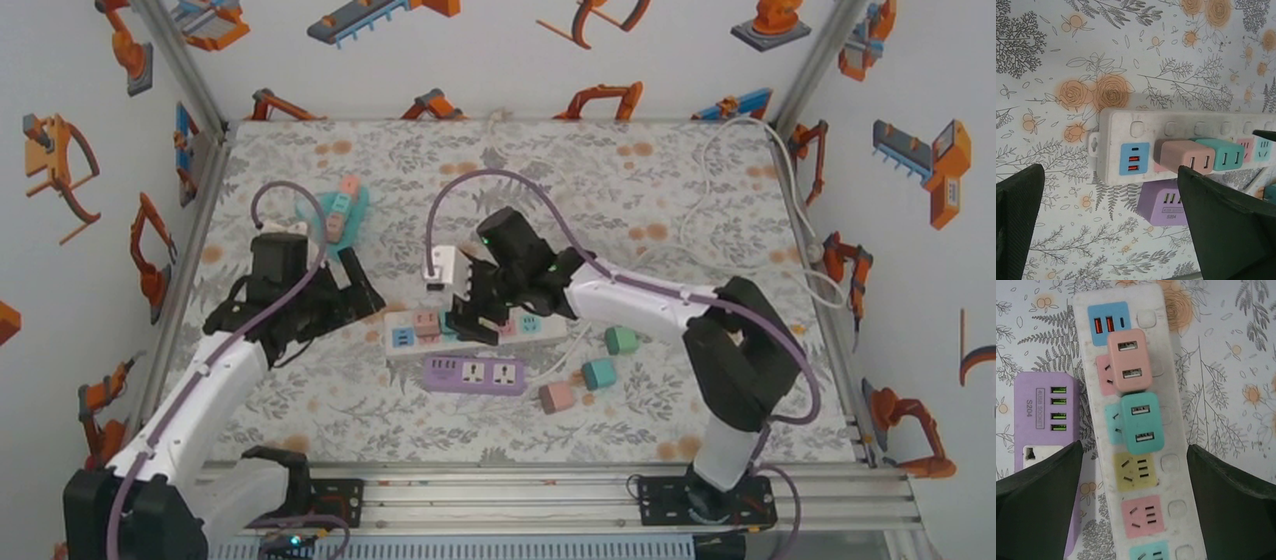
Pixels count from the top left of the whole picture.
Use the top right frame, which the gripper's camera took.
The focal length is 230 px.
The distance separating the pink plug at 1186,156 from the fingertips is 0.089 m.
